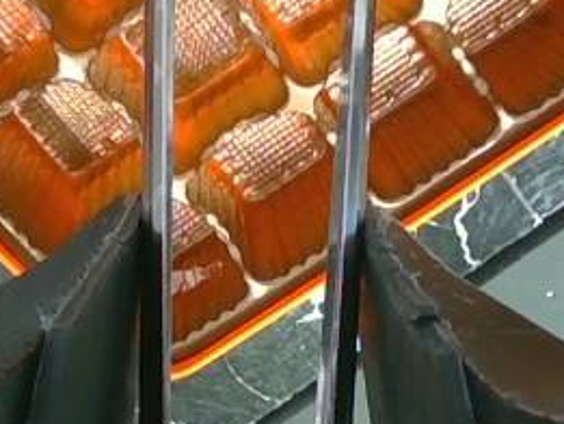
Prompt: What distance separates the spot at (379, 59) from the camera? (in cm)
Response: 26.0 cm

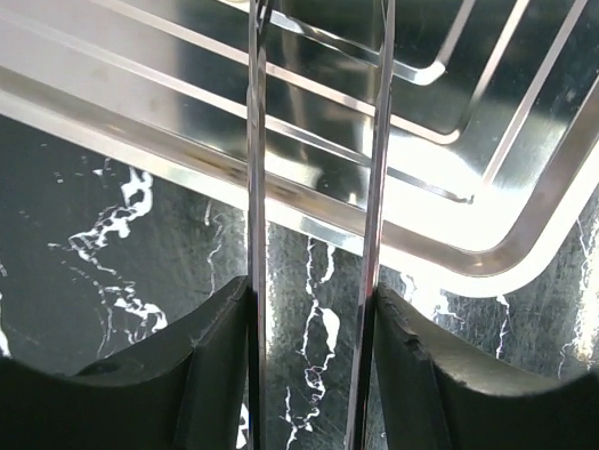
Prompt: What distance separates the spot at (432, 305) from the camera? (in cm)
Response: 23.4 cm

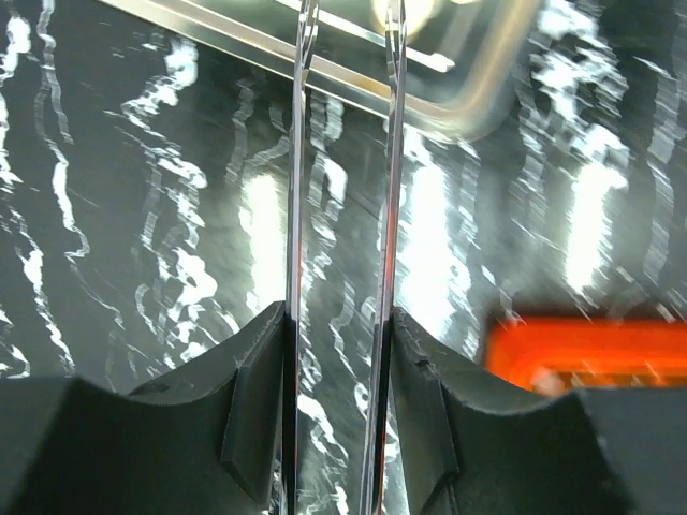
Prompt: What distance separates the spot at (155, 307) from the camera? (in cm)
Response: 32.6 cm

